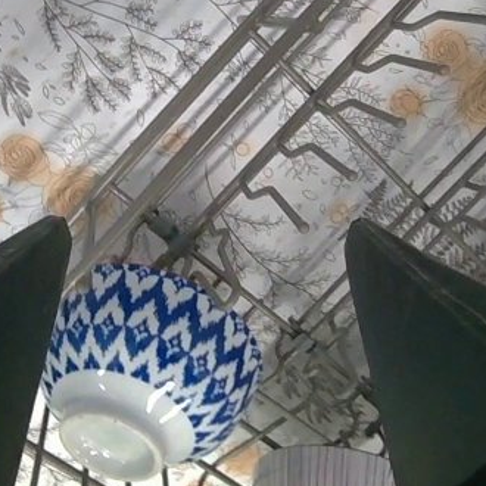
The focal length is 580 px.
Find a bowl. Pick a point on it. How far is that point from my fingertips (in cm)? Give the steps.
Where the fingertips would meet: pixel (205, 232), depth ≈ 14.9 cm
Bowl: pixel (152, 368), depth ≈ 24.2 cm
Forward = object depth - fingertip depth = 24.2 - 14.9 = 9.3 cm
Right of the fingertips ≈ -2.5 cm
Down from the fingertips ≈ 7.0 cm
Distance = √(forward² + right² + down²) = √(9.3² + (-2.5)² + 7.0²) = 11.9 cm
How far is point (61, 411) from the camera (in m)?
0.254
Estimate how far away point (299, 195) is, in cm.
36.4
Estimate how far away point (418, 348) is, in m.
0.086
